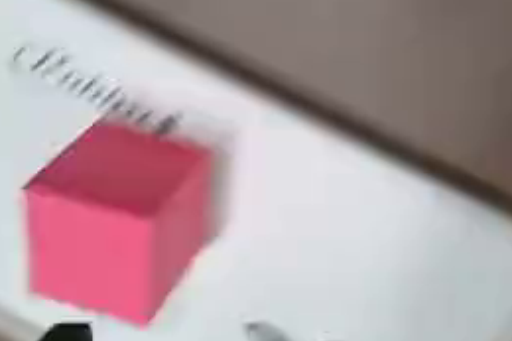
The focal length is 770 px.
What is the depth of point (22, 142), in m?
0.390
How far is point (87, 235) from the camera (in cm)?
32.6
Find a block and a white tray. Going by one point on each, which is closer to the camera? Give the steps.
Block: pixel (117, 207), depth: about 32.3 cm
White tray: pixel (363, 290), depth: about 38.7 cm
Depths: 32.3 < 38.7
Closer to the camera: block
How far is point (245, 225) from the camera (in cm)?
38.4
